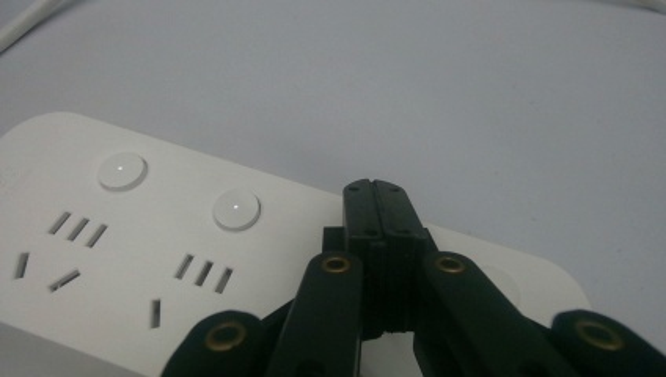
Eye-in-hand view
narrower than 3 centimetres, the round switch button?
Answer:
yep
